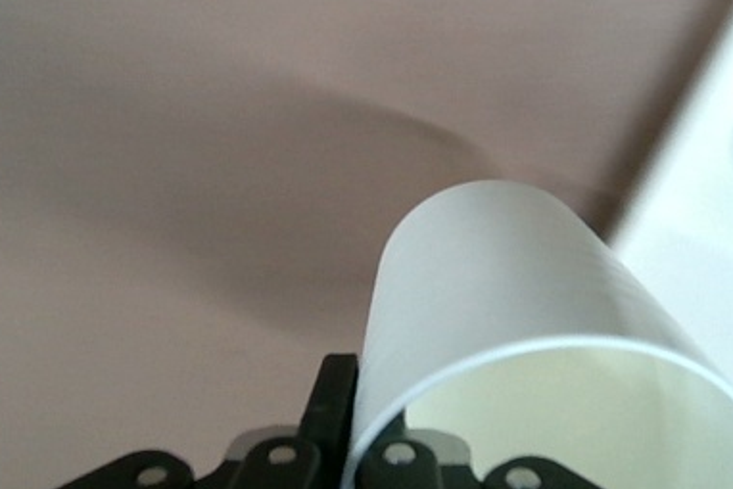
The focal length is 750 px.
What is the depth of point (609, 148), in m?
0.23
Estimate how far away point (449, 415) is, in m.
0.19
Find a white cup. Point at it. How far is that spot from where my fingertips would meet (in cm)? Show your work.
Where the fingertips would meet: pixel (360, 425), depth ≈ 16.4 cm
White cup: pixel (513, 342), depth ≈ 11.0 cm
Forward = object depth − fingertip depth = 11.0 − 16.4 = -5.4 cm
Right of the fingertips ≈ 2.6 cm
Down from the fingertips ≈ -3.3 cm
Straight-line distance = √(forward² + right² + down²) = √((-5.4)² + 2.6² + (-3.3)²) = 6.8 cm
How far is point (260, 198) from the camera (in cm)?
23.0
